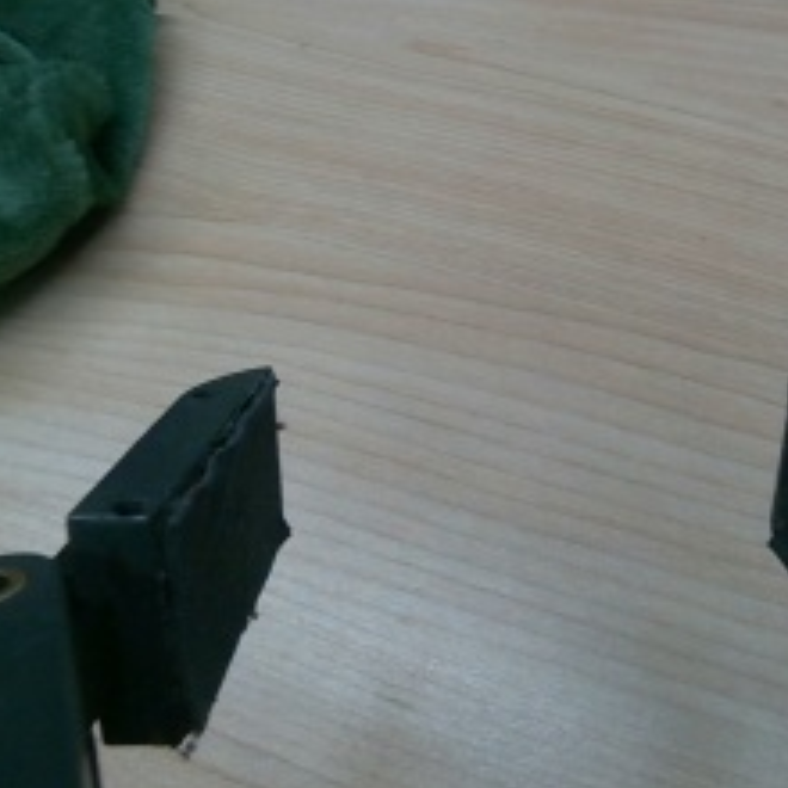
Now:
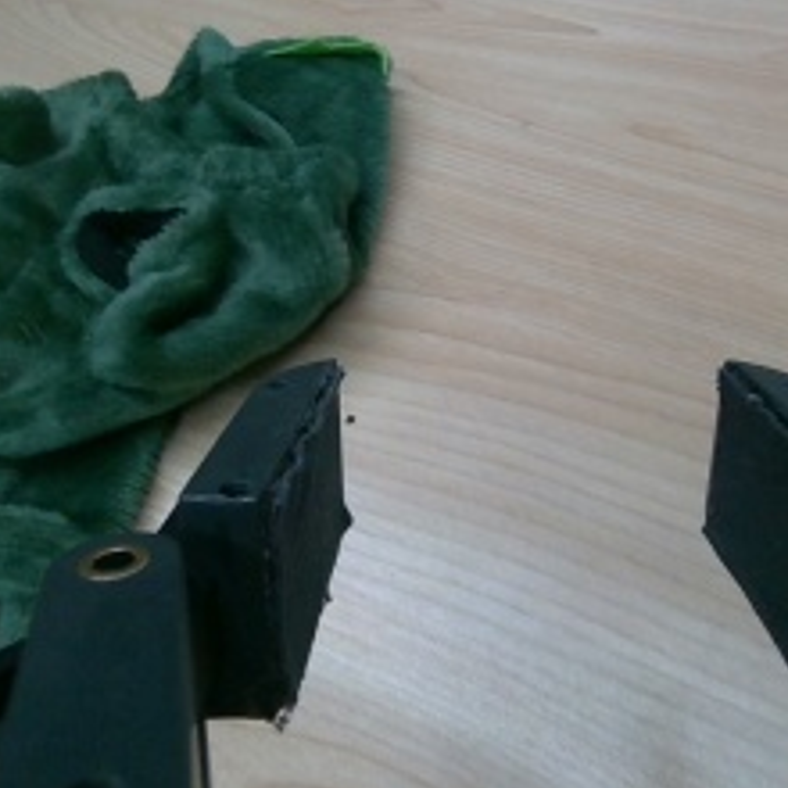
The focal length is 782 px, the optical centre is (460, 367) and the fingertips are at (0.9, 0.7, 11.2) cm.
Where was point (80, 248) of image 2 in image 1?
out of view
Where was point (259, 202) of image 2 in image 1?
out of view
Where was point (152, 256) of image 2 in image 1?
out of view
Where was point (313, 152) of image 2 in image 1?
[50, 66]
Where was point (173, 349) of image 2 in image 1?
out of view
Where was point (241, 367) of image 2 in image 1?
out of view
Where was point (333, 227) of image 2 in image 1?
[65, 138]
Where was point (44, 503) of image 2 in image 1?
out of view
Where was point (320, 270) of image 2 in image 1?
[50, 185]
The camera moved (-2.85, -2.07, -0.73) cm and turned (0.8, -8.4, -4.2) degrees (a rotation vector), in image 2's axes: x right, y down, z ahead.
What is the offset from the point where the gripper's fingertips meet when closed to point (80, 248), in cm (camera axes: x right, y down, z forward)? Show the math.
Match in image 1: out of view, so can't triangulate
Depth by eye ≈ 22.1 cm
Right of the camera = (x − centre x) × depth / focal length = (80 − 460) × 22.1 / 782 = -10.7 cm
Down from the camera = (y − centre y) × depth / focal length = (248 − 367) × 22.1 / 782 = -3.4 cm
From the fingertips = (right, down, depth) − fingertips = (-10.7, -3.4, 22.1) − (0.9, 0.7, 11.2) = (-11.6, -4.1, 10.9) cm
Is that point where the fingertips would close? no
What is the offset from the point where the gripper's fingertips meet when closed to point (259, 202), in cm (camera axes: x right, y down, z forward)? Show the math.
Match in image 1: out of view, so can't triangulate
Depth by eye ≈ 21.4 cm
Right of the camera = (x − centre x) × depth / focal length = (259 − 460) × 21.4 / 782 = -5.5 cm
Down from the camera = (y − centre y) × depth / focal length = (202 − 367) × 21.4 / 782 = -4.5 cm
From the fingertips = (right, down, depth) − fingertips = (-5.5, -4.5, 21.4) − (0.9, 0.7, 11.2) = (-6.4, -5.2, 10.2) cm
Is that point where the fingertips would close? no
